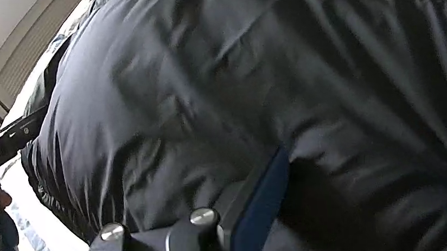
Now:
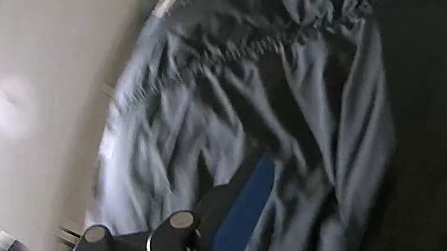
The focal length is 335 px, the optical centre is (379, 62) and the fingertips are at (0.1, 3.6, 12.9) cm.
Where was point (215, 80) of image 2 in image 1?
[315, 2]
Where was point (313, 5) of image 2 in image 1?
out of view
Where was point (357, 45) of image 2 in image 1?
out of view
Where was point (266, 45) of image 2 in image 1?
out of view
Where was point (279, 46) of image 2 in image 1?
[423, 0]
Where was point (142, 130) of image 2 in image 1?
[157, 21]
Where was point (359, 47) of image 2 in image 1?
out of view
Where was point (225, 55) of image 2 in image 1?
out of view
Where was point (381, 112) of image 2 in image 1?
out of view
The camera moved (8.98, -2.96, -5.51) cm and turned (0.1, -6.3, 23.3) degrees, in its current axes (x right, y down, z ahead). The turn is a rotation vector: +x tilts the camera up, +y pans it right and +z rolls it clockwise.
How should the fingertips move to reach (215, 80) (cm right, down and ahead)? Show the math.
In image 1: (315, 2)
Lens distortion: too large to triangulate
Estimated depth ≈ 20.9 cm
Right of the camera ≈ -11.2 cm
Down from the camera ≈ 1.2 cm
Offset = (right, down, depth) - fingertips = (-11.2, 1.2, 20.9) - (0.1, 3.6, 12.9) = (-11.3, -2.4, 8.0) cm
Would the fingertips close on that exact spot? no
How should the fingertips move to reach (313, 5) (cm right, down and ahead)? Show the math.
In image 1: out of view, so can't triangulate
Estimated depth ≈ 22.0 cm
Right of the camera = (x - centre x) * depth / focal length = (313 - 379) * 22.0 / 335 = -4.3 cm
Down from the camera = (y - centre y) * depth / focal length = (5 - 62) * 22.0 / 335 = -3.7 cm
Offset = (right, down, depth) - fingertips = (-4.3, -3.7, 22.0) - (0.1, 3.6, 12.9) = (-4.4, -7.3, 9.1) cm
Would the fingertips close on that exact spot? no
